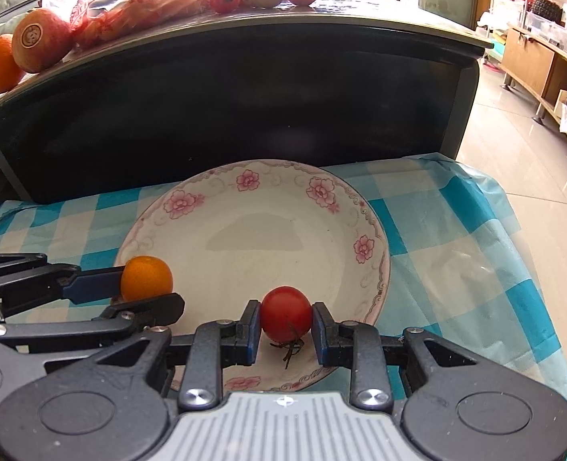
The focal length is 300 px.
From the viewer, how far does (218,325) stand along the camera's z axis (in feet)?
0.322

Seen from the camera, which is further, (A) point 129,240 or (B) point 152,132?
(B) point 152,132

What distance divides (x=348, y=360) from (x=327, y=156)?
8.38 inches

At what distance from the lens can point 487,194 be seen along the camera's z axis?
21.3 cm

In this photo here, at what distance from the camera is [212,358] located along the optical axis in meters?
0.073

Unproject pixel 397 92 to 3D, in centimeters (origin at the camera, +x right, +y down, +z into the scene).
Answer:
(9.5, -11.6, 21.9)

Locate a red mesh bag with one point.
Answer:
[121, 13]

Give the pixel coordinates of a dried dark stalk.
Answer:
(292, 345)

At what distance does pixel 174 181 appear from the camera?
287mm

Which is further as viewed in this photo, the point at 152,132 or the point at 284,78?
the point at 152,132

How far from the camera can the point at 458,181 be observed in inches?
9.04

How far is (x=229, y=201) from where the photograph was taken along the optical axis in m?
0.240

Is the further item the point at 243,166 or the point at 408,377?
the point at 243,166

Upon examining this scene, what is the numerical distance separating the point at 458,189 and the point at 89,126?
1.163 feet

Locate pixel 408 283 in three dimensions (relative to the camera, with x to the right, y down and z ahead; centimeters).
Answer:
(8.6, 3.6, 19.0)

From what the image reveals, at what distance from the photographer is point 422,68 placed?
0.649 ft

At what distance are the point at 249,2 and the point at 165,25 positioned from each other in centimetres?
8.1

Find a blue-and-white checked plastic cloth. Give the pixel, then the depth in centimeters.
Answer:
(454,241), 20.2 centimeters

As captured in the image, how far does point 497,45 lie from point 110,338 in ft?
6.992

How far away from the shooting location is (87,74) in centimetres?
20.5
